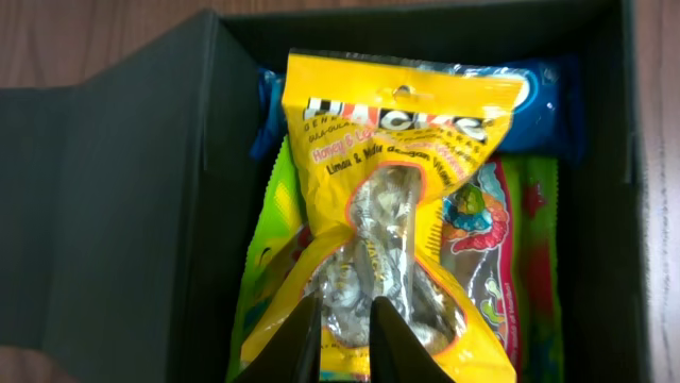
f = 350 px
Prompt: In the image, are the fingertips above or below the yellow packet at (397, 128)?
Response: Below

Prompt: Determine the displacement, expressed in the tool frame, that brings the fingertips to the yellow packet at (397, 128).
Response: Right by 27 mm, up by 27 mm and forward by 90 mm

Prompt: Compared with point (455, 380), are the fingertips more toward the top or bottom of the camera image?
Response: Top

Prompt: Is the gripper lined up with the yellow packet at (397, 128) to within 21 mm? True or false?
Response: False

